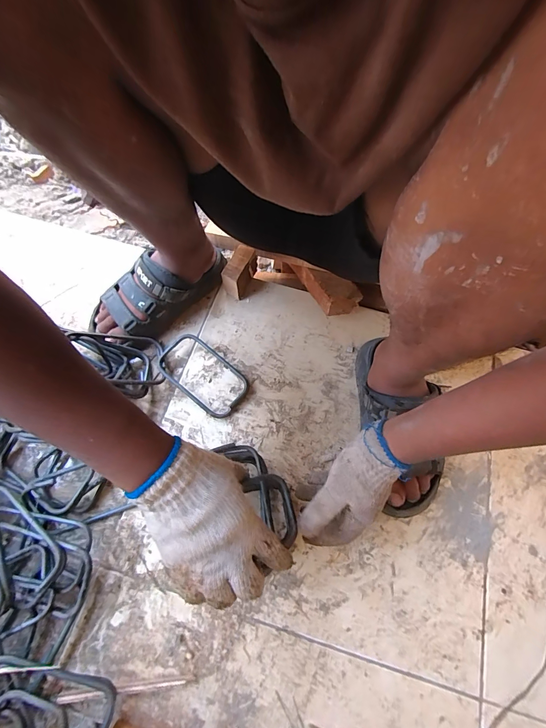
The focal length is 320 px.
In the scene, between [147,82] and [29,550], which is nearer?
[147,82]

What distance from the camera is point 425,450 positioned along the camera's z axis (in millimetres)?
294

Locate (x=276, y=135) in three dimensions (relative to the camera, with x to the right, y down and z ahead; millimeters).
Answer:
(2, -141, 197)

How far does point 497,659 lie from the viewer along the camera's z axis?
0.395 meters

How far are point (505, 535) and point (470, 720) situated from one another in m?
0.214

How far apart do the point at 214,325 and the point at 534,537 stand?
0.575 m

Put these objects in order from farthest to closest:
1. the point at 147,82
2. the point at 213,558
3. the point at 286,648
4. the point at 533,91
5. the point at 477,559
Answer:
the point at 477,559, the point at 286,648, the point at 213,558, the point at 147,82, the point at 533,91

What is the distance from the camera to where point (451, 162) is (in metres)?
0.144

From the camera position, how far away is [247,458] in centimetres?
43.4

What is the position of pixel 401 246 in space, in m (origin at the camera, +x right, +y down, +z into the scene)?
(0.078, -0.071, 0.193)

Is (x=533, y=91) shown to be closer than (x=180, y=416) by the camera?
Yes

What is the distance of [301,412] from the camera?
0.505m

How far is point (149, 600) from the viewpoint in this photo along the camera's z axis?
0.407 meters

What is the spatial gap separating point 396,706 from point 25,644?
44.6 centimetres

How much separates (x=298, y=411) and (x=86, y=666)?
407 millimetres

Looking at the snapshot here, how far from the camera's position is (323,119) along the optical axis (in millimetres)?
168

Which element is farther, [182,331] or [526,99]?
[182,331]

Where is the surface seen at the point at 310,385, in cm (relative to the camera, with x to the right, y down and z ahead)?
(6.2, 3.5, 52.2)

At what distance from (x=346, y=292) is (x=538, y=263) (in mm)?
397

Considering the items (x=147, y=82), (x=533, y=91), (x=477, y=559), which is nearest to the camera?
(x=533, y=91)

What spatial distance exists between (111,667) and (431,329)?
0.518m

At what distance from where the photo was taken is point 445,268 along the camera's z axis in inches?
6.99

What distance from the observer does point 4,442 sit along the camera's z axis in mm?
454
